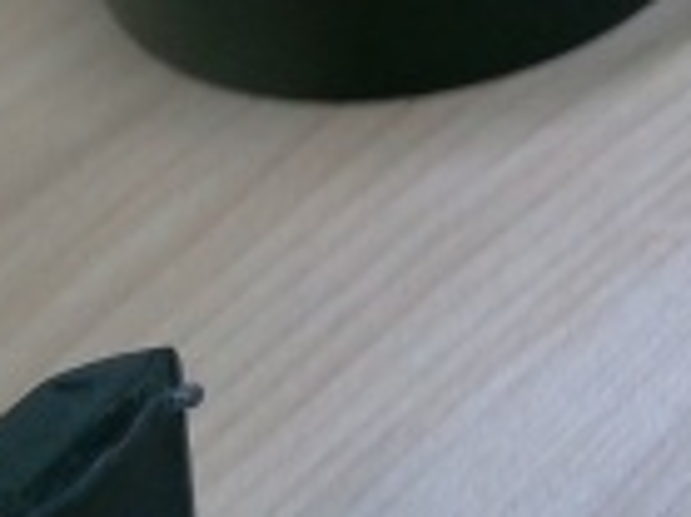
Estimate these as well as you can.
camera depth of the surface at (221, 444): 175 mm
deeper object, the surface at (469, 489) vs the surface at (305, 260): the surface at (305, 260)
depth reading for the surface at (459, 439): 165 mm
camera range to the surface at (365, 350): 180 mm
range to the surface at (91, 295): 203 mm
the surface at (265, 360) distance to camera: 184 mm
